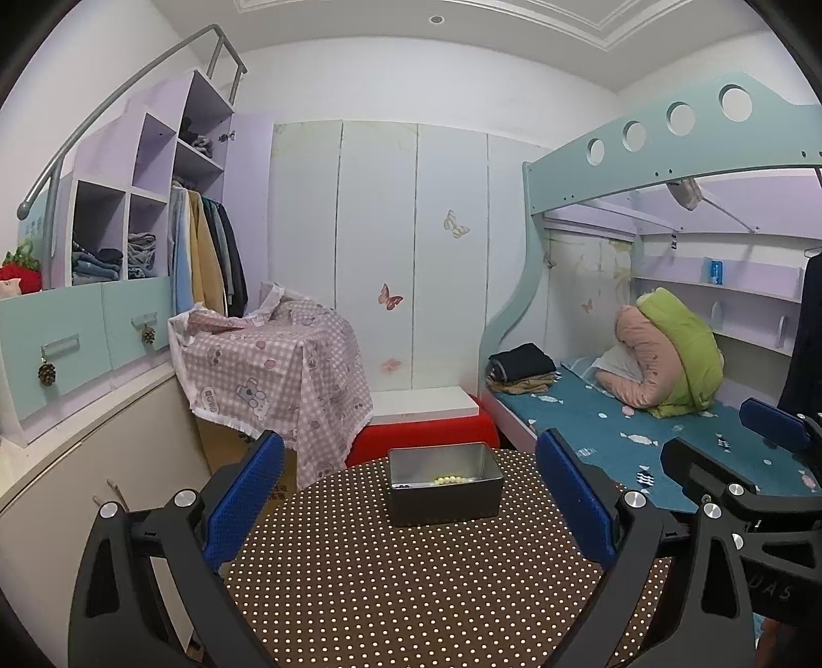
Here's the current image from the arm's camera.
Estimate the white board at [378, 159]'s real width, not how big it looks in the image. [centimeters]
That'd be about 38.9 cm.
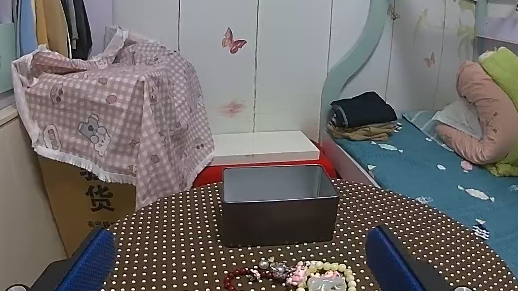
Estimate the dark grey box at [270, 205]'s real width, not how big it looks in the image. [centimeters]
That'd be about 14.1 cm.
